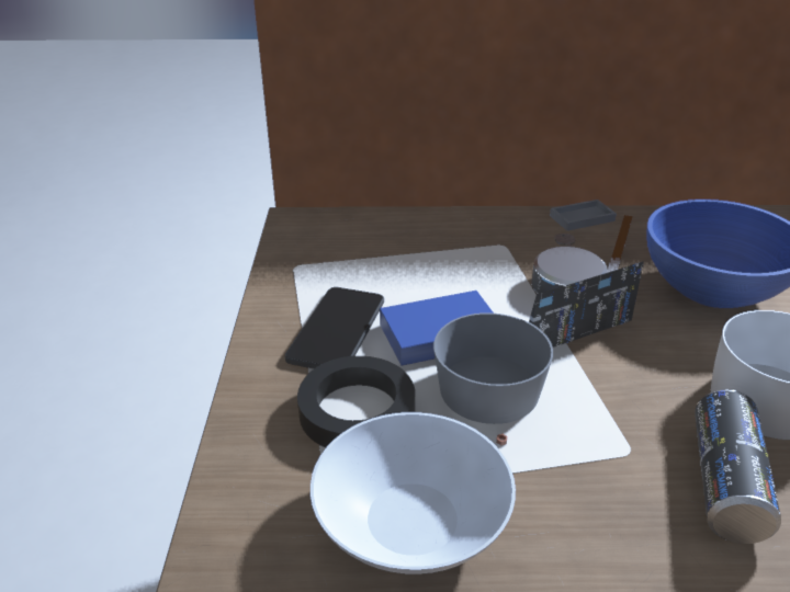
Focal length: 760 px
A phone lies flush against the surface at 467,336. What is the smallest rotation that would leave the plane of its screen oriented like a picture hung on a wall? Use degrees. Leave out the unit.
8
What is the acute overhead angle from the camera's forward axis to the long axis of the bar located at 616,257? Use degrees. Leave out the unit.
22
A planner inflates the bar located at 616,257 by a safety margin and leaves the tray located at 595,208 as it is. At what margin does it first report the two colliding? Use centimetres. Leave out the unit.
1
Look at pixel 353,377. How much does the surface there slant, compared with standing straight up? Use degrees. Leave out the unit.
0
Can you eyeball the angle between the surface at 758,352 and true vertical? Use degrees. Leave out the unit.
5
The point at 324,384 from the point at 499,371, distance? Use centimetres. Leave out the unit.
18
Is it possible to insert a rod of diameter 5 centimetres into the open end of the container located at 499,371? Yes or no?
yes
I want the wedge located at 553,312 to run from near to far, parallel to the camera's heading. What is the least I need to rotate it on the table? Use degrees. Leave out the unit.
63
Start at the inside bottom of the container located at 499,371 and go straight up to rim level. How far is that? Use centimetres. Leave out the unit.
5
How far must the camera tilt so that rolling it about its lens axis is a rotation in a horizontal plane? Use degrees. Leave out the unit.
56
